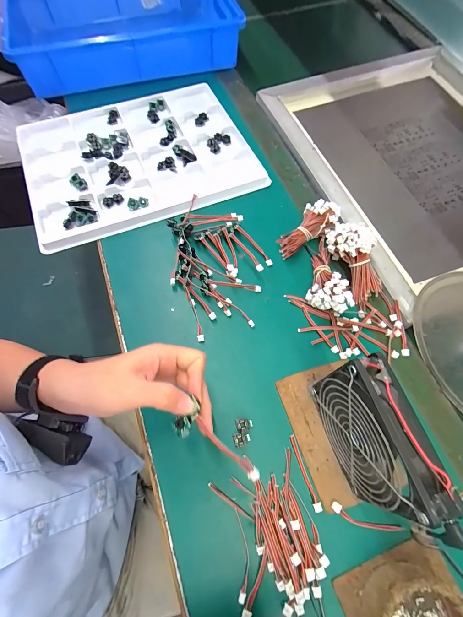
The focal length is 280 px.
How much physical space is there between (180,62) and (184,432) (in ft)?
2.27

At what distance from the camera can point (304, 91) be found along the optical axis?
588 mm

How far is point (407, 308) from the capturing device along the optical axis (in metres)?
0.36

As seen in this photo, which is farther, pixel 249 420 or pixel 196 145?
pixel 196 145

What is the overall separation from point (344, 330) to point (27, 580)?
15.02 inches

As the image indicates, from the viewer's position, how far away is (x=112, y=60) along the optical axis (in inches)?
21.62

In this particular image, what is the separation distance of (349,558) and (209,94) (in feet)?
2.47

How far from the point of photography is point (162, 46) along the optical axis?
54.7 cm

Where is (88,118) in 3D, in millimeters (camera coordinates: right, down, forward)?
(-265, -346, 545)

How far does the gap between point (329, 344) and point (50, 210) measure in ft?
1.50

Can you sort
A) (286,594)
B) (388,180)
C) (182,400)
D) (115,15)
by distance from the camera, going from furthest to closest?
1. (115,15)
2. (388,180)
3. (286,594)
4. (182,400)

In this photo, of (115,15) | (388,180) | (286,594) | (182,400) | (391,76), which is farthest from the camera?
(115,15)

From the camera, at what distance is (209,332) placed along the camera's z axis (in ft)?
1.17

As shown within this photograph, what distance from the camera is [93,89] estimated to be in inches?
23.04

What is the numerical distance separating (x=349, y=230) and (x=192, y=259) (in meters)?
0.21

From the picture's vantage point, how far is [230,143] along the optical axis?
1.707 feet

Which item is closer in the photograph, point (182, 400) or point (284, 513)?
point (182, 400)

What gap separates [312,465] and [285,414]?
5.9 cm

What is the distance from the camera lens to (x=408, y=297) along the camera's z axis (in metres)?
0.37

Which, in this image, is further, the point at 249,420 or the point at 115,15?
the point at 115,15

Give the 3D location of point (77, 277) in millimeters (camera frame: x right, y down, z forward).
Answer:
(-487, -88, 877)

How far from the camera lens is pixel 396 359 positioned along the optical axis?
0.34 metres

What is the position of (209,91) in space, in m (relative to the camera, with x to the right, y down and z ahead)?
(-0.044, -0.418, 0.585)
